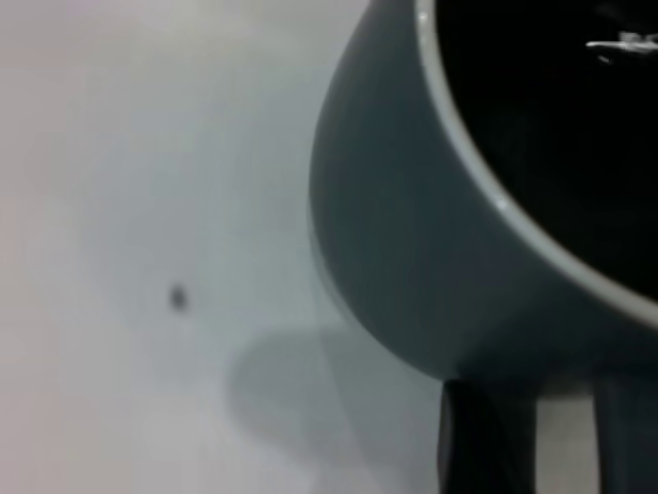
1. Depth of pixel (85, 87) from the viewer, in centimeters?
17.7 centimeters
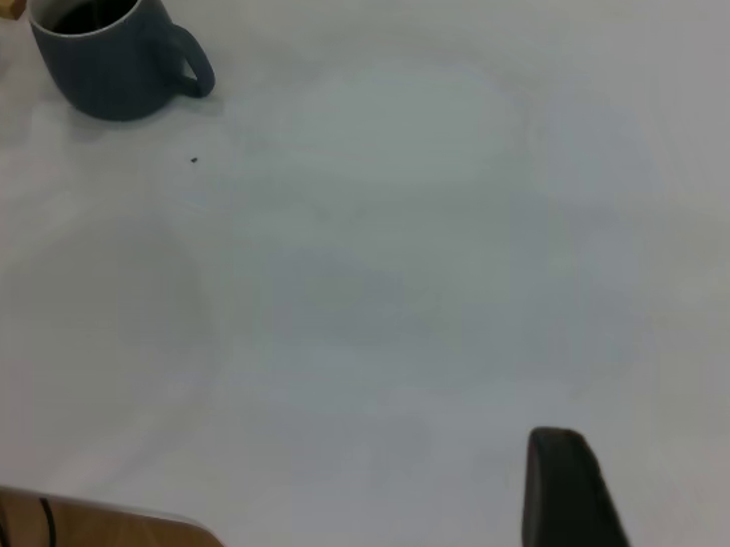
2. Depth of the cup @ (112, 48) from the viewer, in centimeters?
55.4 centimeters
